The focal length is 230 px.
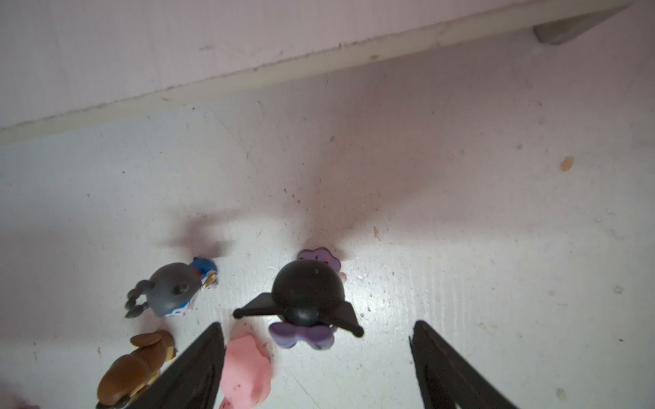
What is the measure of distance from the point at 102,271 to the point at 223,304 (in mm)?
102

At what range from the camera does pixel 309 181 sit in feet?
0.496

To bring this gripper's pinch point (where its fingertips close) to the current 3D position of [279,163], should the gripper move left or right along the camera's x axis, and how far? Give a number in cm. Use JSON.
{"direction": "left", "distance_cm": 2.5}

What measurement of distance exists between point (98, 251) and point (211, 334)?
16.2cm

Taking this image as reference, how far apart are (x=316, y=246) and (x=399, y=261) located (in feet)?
0.183

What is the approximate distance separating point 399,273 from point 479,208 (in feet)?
0.201

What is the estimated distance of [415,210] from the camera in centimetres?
14.5

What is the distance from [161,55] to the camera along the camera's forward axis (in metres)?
0.088

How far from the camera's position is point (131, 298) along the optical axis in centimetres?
11.9

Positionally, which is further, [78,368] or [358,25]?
[78,368]

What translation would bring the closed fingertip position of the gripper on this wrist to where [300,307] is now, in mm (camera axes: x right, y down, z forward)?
(-8, -5, 12)

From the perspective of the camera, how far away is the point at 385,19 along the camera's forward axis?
0.077 metres

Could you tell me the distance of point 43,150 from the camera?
0.571 feet

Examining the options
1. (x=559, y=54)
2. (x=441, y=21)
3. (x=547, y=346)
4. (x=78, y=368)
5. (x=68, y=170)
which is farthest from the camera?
(x=78, y=368)

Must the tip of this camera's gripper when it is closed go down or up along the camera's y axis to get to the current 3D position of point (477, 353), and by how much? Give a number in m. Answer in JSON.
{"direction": "down", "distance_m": 0.042}

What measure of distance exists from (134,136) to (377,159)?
16.8 cm

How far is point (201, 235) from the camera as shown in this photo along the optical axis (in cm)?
16.6

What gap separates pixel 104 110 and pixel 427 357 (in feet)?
0.520

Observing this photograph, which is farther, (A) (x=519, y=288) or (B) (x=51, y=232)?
(B) (x=51, y=232)

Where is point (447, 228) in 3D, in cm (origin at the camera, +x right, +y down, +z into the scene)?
(8.2, 1.4, 14.4)

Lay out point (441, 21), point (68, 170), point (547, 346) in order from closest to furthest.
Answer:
point (441, 21), point (547, 346), point (68, 170)

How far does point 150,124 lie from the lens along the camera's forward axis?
16.0 centimetres

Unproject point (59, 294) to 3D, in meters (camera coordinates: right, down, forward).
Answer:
(-0.215, 0.071, 0.192)

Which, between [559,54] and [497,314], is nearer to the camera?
[559,54]

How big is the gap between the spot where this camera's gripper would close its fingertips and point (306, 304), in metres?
0.015

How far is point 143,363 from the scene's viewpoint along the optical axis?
0.521 ft

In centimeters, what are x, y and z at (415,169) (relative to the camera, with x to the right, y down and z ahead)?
(6.1, -2.0, 14.1)
